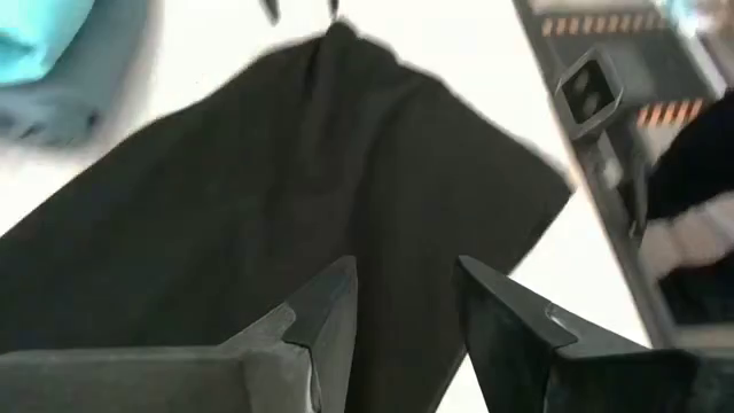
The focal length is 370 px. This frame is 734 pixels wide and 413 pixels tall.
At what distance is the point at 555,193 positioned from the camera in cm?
25.3

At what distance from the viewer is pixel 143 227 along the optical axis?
0.208 m

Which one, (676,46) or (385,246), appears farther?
(676,46)

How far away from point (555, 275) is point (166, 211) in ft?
0.784

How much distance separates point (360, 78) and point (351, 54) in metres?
0.022

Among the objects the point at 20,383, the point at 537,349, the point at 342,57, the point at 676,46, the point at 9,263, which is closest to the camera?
the point at 20,383

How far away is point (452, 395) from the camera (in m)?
0.202

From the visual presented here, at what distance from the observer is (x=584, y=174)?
263mm

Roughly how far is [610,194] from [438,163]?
4.92 inches

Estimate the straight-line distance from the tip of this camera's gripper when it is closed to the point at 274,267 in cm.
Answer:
11.9

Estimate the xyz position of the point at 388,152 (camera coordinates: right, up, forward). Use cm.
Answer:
(1.2, 3.8, 24.4)

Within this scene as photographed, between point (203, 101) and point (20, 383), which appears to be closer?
point (20, 383)

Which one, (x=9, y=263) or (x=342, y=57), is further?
(x=342, y=57)

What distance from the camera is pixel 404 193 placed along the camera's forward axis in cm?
23.6

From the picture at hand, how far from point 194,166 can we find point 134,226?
0.047 meters

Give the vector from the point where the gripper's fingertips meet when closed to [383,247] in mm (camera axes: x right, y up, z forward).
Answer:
(-2, -3, 112)

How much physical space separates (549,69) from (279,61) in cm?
21.0

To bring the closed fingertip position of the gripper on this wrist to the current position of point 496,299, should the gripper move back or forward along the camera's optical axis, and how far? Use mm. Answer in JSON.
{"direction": "back", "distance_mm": 33}

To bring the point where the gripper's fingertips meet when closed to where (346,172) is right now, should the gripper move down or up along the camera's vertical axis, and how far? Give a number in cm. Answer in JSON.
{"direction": "up", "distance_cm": 4.3}

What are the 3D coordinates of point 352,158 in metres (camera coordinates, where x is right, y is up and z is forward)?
(-0.011, 0.033, 0.239)

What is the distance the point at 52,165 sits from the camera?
21.9cm

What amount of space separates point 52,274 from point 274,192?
0.404 feet

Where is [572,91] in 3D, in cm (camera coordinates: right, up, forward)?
(14.5, 8.5, 26.4)

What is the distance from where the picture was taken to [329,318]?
0.228 feet

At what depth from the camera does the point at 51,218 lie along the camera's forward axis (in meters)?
0.204

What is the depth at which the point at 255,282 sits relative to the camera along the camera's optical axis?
0.205m

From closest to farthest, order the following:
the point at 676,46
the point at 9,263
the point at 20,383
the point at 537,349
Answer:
the point at 20,383 → the point at 537,349 → the point at 9,263 → the point at 676,46
